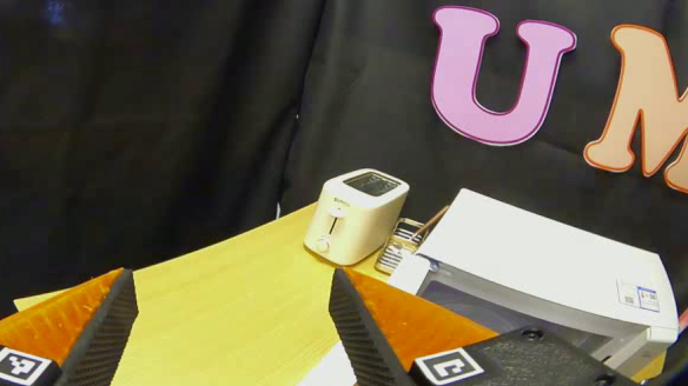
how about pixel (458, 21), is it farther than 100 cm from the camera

No.

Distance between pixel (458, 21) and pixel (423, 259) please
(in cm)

62 cm.

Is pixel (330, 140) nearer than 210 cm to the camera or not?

Yes.

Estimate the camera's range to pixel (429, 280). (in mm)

360 mm.

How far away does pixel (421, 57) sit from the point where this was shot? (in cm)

79 cm.

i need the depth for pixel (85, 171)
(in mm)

536 mm.

